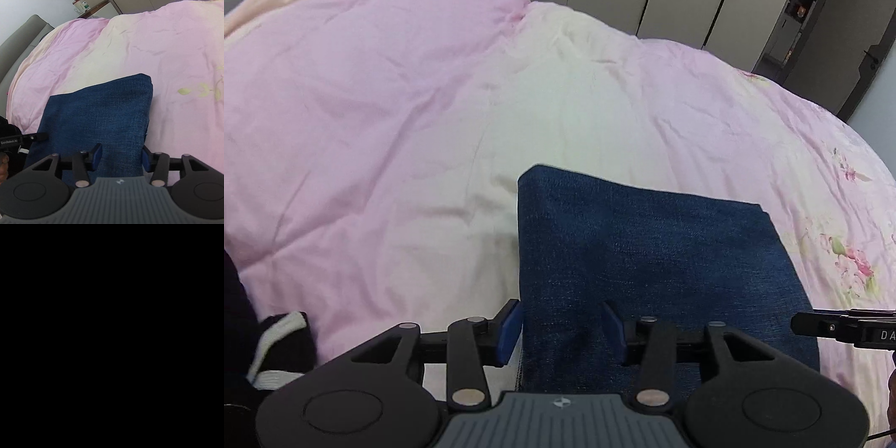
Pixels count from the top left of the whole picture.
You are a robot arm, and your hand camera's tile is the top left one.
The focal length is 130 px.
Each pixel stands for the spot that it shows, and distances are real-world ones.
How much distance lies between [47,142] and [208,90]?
0.985ft

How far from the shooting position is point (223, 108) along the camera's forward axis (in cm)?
13.4

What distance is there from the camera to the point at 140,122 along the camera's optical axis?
0.150 meters

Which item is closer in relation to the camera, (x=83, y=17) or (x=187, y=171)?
(x=187, y=171)

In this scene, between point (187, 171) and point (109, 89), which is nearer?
point (187, 171)

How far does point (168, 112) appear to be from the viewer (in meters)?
0.187

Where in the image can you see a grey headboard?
(10, 51)

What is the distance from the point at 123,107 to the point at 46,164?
0.408 feet

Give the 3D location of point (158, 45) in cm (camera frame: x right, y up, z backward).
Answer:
(11.3, 16.9, -27.8)

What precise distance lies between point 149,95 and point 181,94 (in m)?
0.067

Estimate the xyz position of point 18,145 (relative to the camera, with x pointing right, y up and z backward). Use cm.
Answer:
(-17.3, -5.8, -18.7)

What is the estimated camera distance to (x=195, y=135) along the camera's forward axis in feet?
0.474

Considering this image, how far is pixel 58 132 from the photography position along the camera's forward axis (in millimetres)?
220

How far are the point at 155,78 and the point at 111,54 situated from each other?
19.5 centimetres

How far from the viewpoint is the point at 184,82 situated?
7.70 inches

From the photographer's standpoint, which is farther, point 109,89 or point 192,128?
point 109,89

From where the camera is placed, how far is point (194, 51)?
0.209 meters

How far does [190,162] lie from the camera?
0.242 feet
